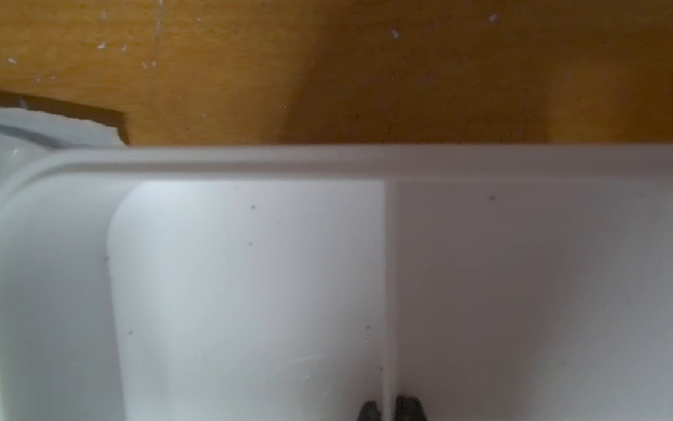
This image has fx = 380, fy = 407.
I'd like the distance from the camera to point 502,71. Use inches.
It's roughly 6.7 inches from the lens.
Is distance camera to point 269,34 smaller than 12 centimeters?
no
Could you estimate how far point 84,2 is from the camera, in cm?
Around 20.3 centimeters.
